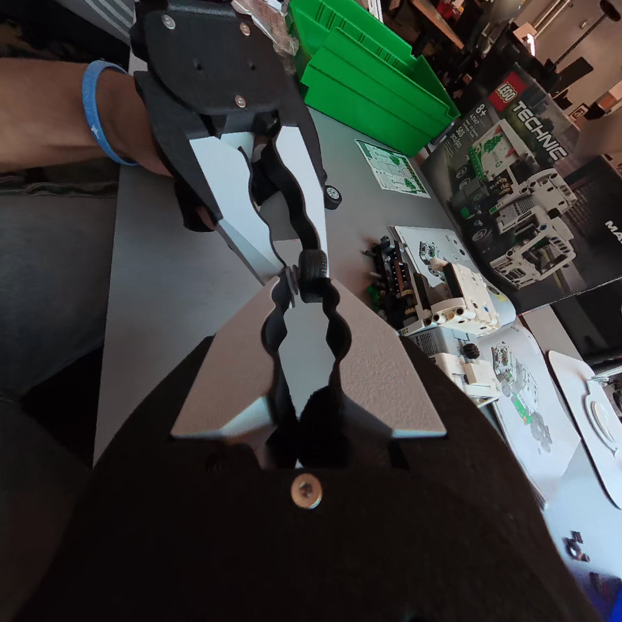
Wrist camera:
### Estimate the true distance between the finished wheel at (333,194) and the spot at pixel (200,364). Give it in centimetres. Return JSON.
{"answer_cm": 30.0}

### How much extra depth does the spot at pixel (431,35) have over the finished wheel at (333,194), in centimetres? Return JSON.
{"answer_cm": 220.0}

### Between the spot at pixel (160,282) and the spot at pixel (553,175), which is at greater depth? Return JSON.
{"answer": "spot at pixel (553,175)"}

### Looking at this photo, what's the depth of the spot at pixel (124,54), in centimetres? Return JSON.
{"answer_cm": 70.9}

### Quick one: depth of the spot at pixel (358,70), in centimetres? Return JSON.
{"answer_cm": 38.8}

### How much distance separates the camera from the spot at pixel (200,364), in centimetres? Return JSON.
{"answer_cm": 8.2}

